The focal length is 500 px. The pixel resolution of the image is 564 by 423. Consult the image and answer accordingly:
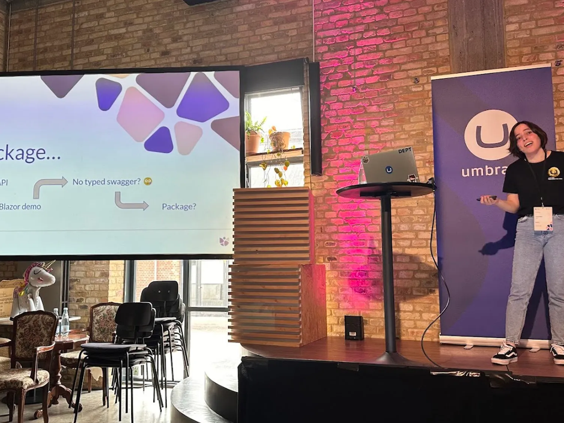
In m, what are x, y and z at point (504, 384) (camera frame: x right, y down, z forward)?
(1.06, 0.82, 2.43)

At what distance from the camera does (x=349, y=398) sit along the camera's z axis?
8.49 feet

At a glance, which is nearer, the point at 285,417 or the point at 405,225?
the point at 285,417

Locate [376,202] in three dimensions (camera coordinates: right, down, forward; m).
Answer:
(0.91, -0.09, 4.89)

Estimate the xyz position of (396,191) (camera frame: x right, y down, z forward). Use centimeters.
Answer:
(75, -13, 332)

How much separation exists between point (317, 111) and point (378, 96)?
0.62m

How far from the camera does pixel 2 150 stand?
5.54 meters

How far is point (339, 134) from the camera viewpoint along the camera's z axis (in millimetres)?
5114

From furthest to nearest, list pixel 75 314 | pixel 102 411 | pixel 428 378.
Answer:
pixel 75 314, pixel 102 411, pixel 428 378

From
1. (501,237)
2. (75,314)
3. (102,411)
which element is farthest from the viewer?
(75,314)

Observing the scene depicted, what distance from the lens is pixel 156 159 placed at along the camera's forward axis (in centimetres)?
534

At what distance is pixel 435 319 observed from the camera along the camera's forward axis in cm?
433

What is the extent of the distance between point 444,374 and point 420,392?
0.15 m

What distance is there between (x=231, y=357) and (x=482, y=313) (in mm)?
2309

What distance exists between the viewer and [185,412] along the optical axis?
3.69 metres

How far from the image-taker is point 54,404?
542 centimetres

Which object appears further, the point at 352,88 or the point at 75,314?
the point at 75,314

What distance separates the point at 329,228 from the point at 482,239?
142 cm

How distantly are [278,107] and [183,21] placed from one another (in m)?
1.64

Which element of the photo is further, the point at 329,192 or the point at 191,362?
the point at 191,362

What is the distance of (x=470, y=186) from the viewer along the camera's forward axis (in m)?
4.46

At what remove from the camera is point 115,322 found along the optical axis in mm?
5583

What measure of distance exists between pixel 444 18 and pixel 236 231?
284 cm
